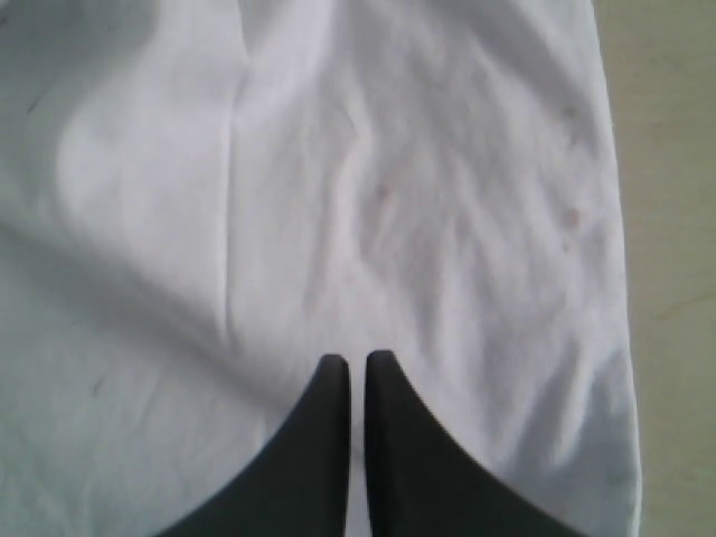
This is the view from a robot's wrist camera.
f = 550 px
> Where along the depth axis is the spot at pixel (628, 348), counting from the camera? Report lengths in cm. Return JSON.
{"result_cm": 16.8}
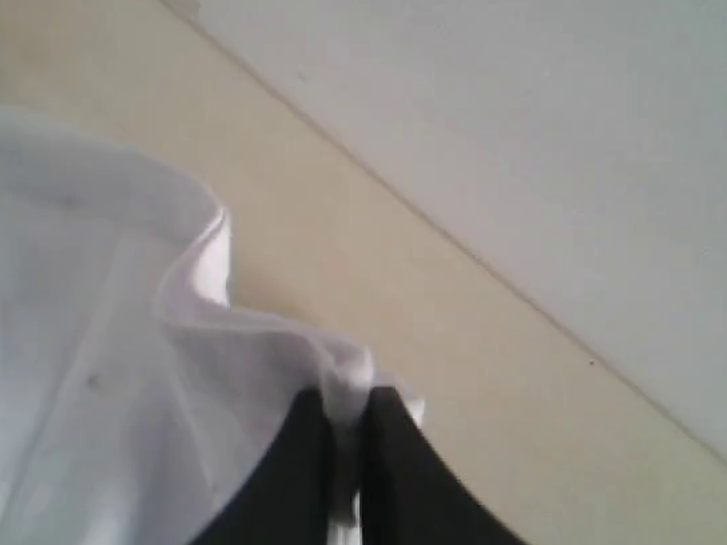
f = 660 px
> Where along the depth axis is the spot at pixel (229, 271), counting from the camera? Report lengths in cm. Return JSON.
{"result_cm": 22.9}
